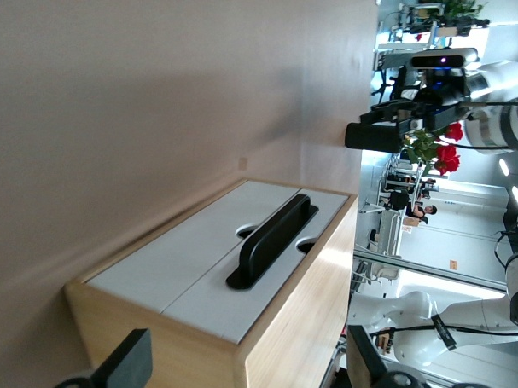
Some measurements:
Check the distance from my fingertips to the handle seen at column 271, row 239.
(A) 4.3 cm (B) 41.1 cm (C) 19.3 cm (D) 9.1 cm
(C)

